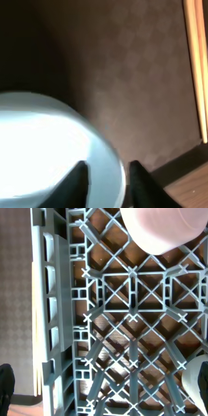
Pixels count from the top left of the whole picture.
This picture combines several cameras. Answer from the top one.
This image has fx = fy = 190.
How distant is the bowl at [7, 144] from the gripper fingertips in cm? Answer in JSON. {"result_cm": 7.2}
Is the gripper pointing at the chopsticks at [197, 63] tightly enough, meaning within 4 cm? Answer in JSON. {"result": false}
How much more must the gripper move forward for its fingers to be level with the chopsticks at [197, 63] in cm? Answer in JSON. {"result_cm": 9.8}
